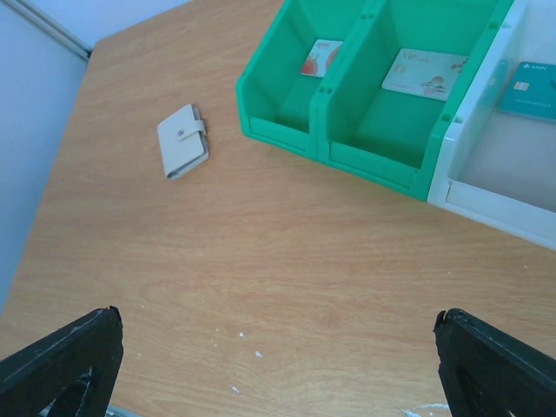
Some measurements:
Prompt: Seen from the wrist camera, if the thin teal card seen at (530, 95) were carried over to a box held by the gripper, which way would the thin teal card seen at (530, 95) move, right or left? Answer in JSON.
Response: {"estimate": "left"}

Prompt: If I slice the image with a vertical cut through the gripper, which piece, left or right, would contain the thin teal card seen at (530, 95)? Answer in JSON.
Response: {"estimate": "right"}

